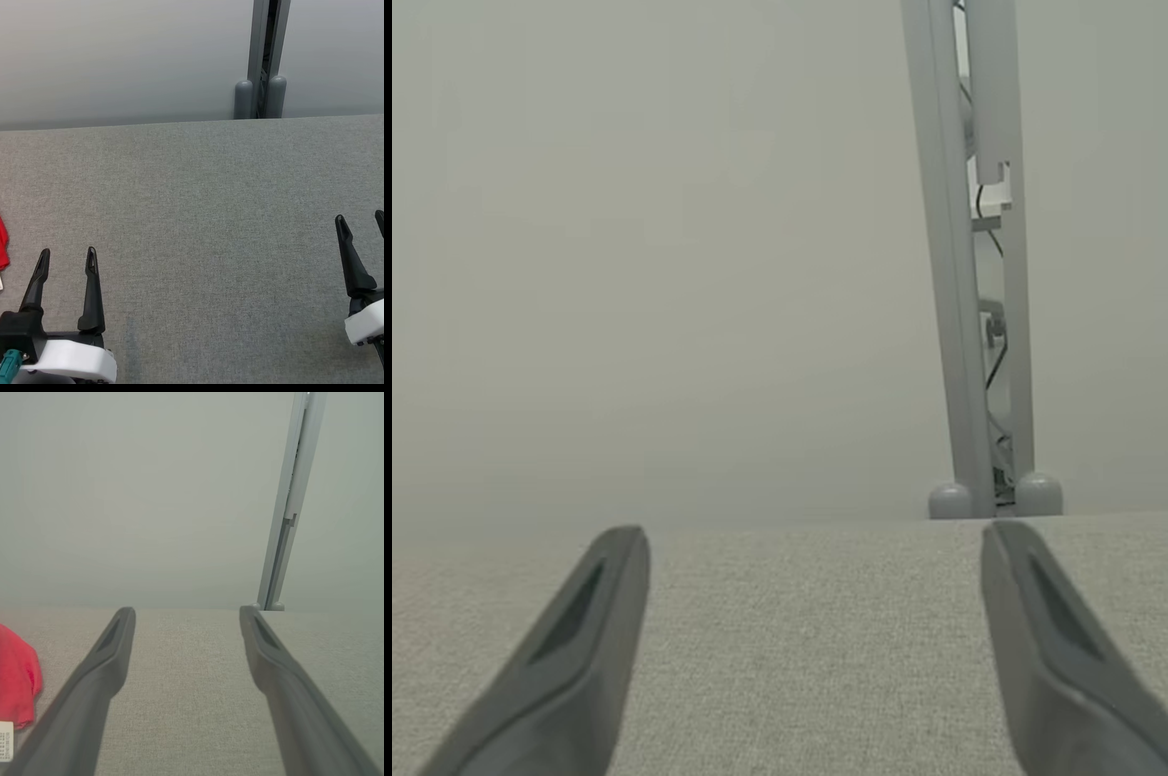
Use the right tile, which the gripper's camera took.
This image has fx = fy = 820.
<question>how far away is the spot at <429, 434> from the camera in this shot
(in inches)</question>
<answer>The depth is 31.1 in.</answer>
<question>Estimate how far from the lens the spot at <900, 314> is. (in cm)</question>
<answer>Approximately 66.7 cm.</answer>
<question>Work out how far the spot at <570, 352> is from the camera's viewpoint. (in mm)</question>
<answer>About 732 mm.</answer>
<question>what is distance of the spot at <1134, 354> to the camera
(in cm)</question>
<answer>About 64.7 cm.</answer>
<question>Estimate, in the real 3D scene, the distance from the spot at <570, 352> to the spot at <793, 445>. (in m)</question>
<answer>Best guess: 0.212 m.</answer>
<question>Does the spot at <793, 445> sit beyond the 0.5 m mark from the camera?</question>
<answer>Yes.</answer>
